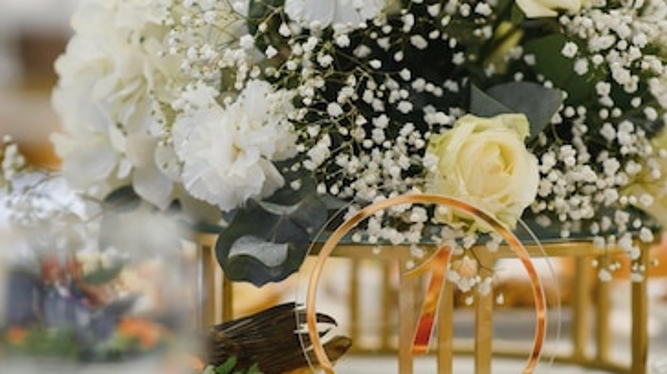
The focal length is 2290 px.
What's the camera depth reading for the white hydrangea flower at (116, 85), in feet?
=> Around 4.5 ft
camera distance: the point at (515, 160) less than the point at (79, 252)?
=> No
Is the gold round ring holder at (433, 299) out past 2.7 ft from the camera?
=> Yes
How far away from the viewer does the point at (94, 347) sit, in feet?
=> Around 3.1 ft
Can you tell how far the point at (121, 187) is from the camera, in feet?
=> Around 4.7 ft
